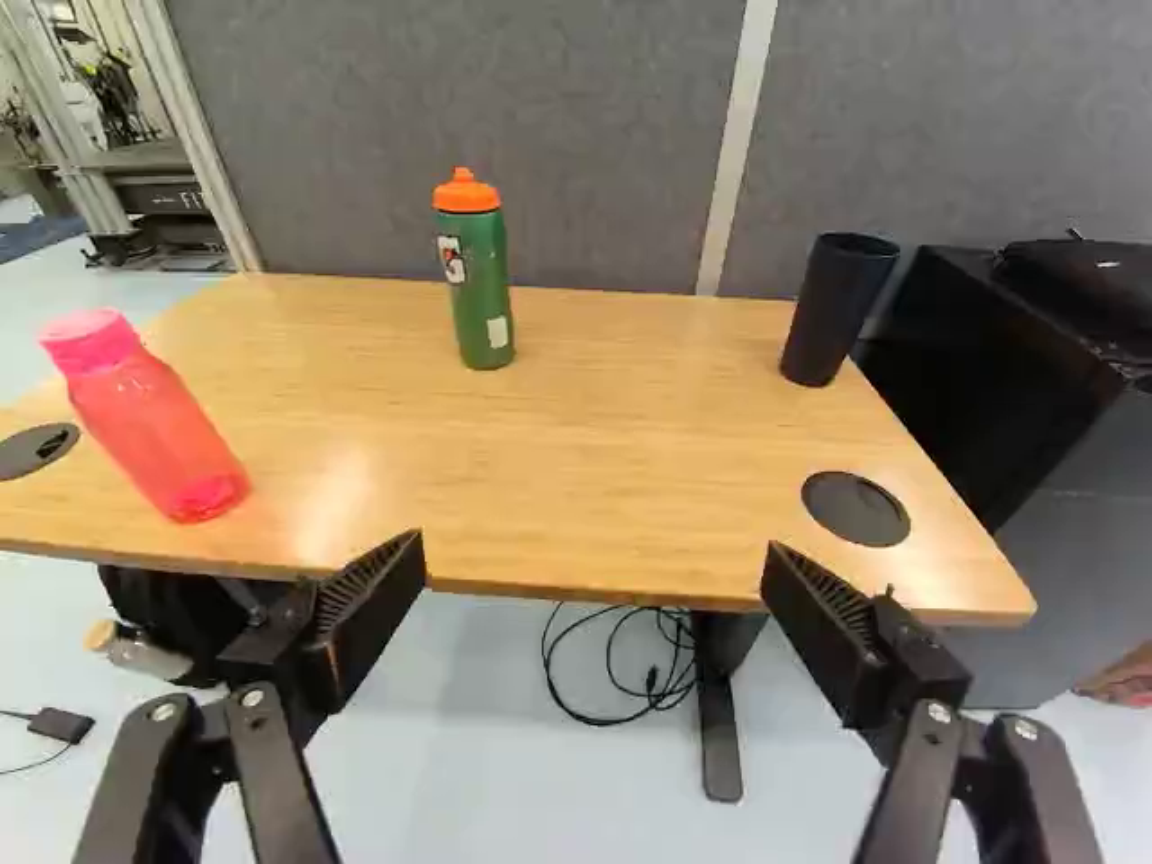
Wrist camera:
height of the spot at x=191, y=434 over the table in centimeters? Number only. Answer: 7.1
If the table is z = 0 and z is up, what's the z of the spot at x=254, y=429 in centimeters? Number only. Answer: 0.0
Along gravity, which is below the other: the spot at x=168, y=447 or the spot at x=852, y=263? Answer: spot at x=168, y=447
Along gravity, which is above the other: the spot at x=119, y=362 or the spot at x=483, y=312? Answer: spot at x=119, y=362
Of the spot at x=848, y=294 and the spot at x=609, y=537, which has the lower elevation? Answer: spot at x=609, y=537
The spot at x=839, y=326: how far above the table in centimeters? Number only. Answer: 8.7
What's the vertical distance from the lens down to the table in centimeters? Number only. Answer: 30.8
